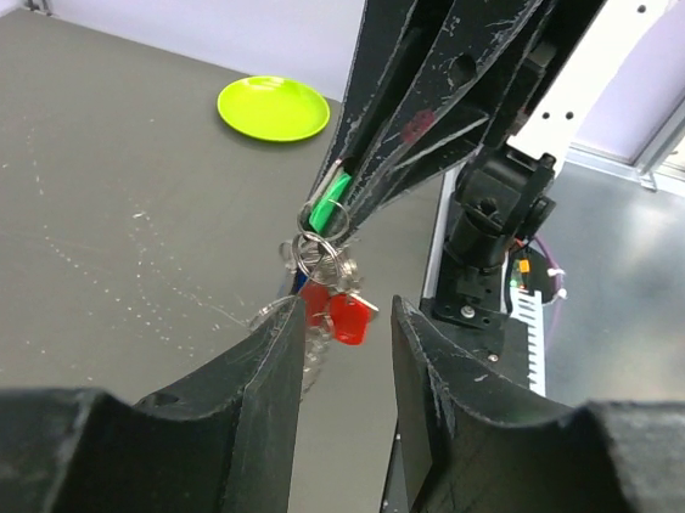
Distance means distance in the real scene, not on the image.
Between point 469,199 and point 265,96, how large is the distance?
1.223ft

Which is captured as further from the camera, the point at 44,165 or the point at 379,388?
the point at 44,165

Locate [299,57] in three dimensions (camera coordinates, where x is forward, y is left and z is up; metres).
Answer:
(0.738, 0.067, 0.312)

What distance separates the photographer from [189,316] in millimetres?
437

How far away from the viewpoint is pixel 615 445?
3.1 centimetres

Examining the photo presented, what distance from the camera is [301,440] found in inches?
15.11

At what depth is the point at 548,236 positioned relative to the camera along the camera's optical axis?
0.592 metres

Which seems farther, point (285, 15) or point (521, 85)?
point (285, 15)

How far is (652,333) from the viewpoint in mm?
515

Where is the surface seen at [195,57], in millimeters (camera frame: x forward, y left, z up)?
(788, 247, 334)

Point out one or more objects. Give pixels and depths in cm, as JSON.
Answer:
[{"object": "keys", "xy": [335, 309], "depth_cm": 17.2}, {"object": "desk", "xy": [94, 199], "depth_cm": 50.8}]

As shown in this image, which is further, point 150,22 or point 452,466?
point 150,22

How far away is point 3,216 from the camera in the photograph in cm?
47.4

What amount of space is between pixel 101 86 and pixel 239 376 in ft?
2.246

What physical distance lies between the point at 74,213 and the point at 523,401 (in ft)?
1.725

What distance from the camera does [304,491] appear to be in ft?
1.179

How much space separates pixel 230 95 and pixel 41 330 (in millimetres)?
393

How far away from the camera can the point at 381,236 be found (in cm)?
54.5
